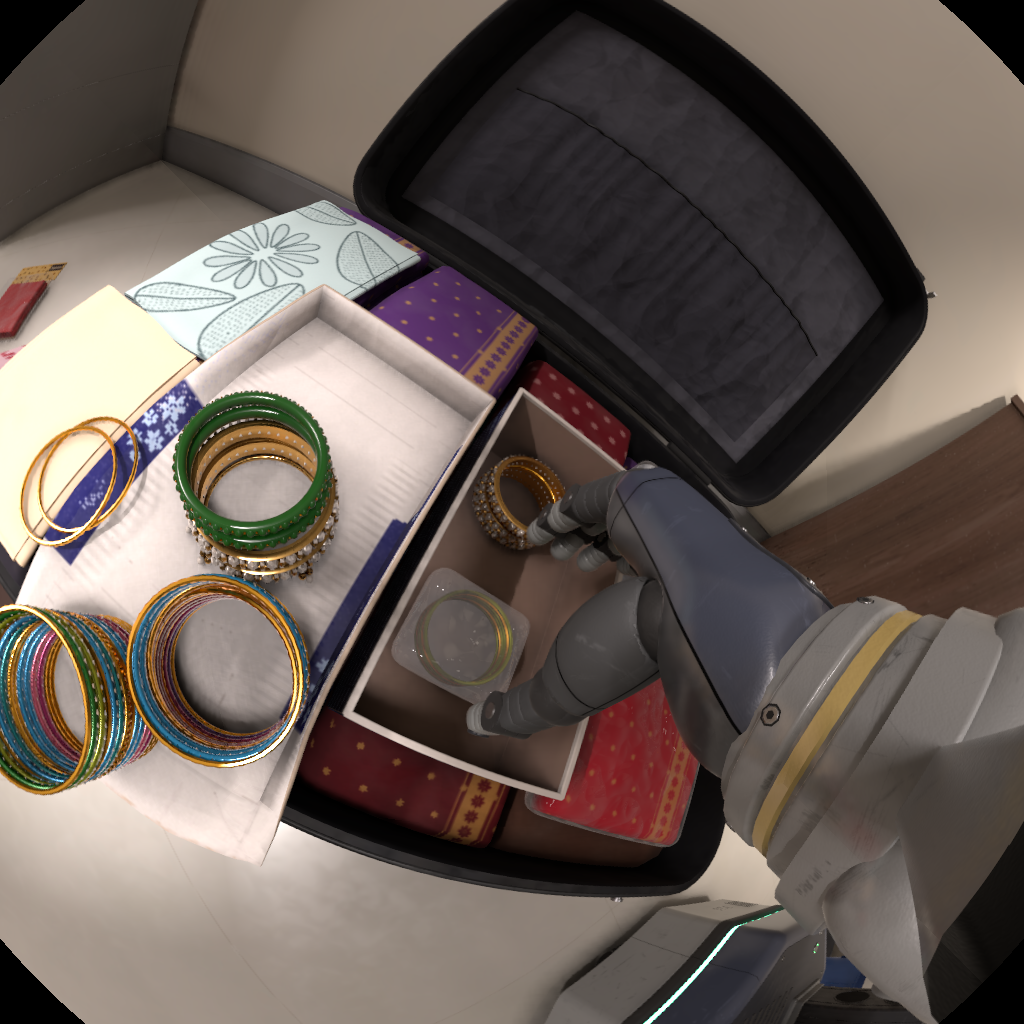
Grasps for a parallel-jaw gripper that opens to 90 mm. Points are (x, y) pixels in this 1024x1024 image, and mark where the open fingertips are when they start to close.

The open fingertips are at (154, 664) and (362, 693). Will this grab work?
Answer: No

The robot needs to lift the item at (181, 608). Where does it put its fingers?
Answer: [[217, 779], [246, 569]]

